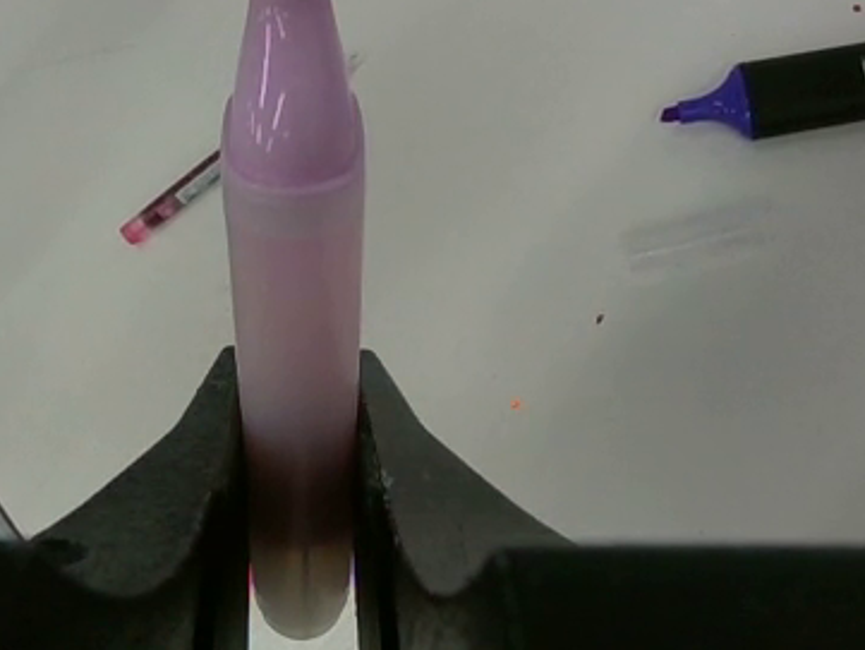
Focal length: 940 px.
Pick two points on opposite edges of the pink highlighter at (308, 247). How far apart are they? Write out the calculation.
Actual size ≈ 1.4 cm
Opposite edges: (228, 247), (360, 247)
Size in pixels = 360 - 228 = 132 px
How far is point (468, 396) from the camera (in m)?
0.319
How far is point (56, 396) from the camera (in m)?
0.388
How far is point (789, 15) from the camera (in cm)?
32.2
